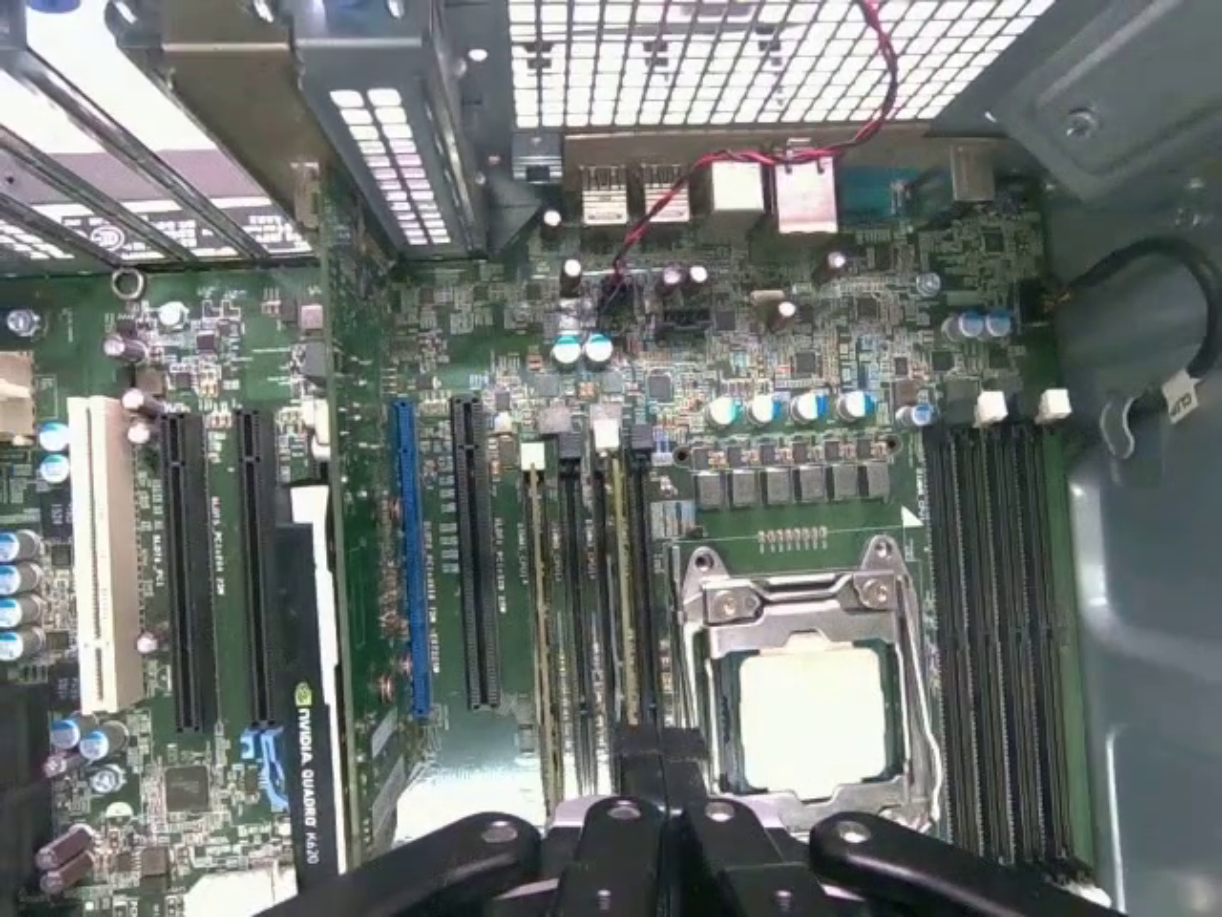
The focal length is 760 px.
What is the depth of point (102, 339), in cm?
21.8
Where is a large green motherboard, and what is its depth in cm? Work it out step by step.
Pixel: (531, 497)
Endpoints: (140, 558), (1057, 502)
Size in the image = √((1057 - 140)² + (558 - 502)²) = 919 px
Physical size ≈ 27.8 cm
Depth = focal length · physical size / size in the image = 760 · 27.8 / 919 = 23.0 cm
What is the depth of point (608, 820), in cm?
11.5
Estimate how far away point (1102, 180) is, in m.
0.183
